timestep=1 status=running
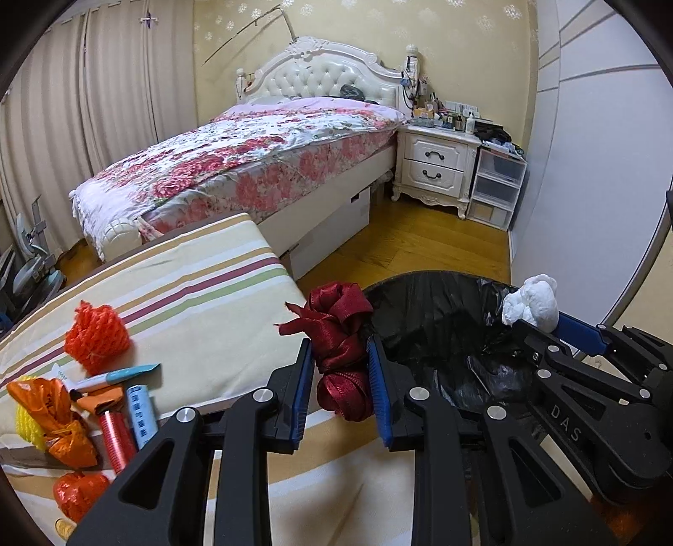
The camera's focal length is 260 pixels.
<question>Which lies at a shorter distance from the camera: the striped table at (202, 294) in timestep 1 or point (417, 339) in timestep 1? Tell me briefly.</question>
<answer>The striped table at (202, 294) in timestep 1.</answer>
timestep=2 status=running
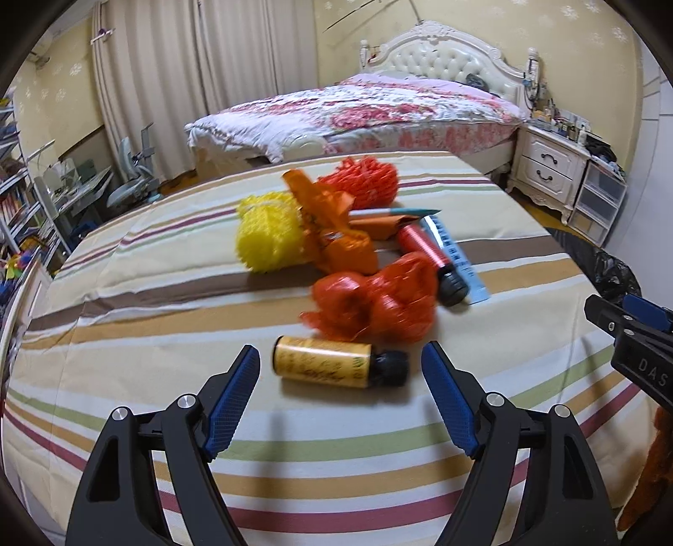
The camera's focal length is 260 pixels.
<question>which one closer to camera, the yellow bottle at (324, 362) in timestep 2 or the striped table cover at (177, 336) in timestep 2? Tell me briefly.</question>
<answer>It looks like the yellow bottle is nearer.</answer>
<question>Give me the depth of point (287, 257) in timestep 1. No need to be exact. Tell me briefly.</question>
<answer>Looks like 100 centimetres.</answer>
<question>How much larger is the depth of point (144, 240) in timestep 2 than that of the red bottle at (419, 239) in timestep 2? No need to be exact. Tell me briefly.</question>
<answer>Around 9 centimetres deeper.</answer>
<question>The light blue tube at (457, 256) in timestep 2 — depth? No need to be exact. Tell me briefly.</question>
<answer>Somewhere near 19 centimetres.</answer>
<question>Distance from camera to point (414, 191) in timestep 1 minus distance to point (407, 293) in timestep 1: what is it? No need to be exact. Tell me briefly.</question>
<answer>Around 131 centimetres, I think.</answer>
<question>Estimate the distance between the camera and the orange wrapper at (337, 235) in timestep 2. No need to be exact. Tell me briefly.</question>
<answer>I'd estimate 17 centimetres.</answer>
